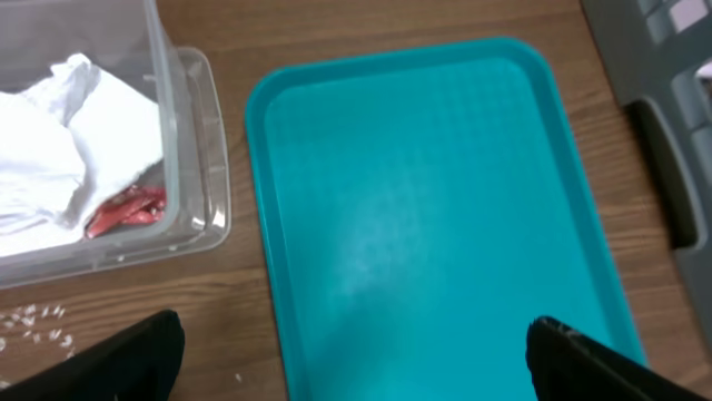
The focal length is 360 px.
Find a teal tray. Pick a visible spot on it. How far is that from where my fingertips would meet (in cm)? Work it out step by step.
Where the fingertips would meet: at (354, 329), depth ~ 9.5 cm
Teal tray: at (434, 238), depth ~ 32.8 cm
Forward = object depth - fingertip depth = 32.8 - 9.5 = 23.3 cm
Right of the fingertips ~ 7.0 cm
Down from the fingertips ~ 0.0 cm
Distance = sqrt(forward**2 + right**2 + down**2) = sqrt(23.3**2 + 7.0**2 + 0.0**2) = 24.3 cm
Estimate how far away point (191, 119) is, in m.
0.319
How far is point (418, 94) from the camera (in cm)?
35.3
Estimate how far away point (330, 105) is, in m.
0.342
